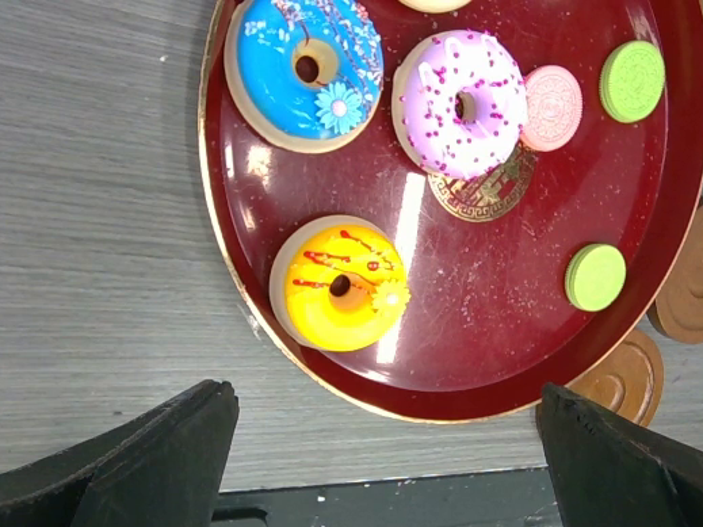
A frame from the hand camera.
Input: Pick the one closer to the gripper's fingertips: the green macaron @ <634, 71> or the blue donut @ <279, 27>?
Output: blue donut
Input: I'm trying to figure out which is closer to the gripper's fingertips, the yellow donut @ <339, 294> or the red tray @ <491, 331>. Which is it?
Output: yellow donut
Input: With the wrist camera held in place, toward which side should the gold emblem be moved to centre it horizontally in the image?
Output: left
